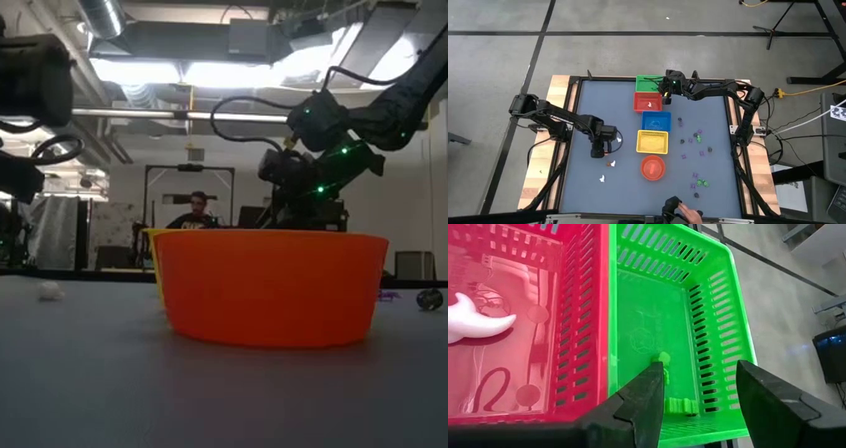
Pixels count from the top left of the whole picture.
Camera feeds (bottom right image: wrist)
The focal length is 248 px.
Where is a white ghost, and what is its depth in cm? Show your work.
Location: (470, 321)
Edge pixels: (468, 297), (476, 337)
Size in the image = √((476 − 468)² + (337 − 297)²) = 41 px
Actual size ≈ 2.1 cm
Depth = focal length × actual size / size in the image = 248 × 2.1 / 41 = 12.7 cm
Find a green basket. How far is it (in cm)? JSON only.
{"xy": [720, 288], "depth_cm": 21.5}
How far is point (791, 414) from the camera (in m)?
0.063
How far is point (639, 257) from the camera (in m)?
0.201
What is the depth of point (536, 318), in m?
0.154
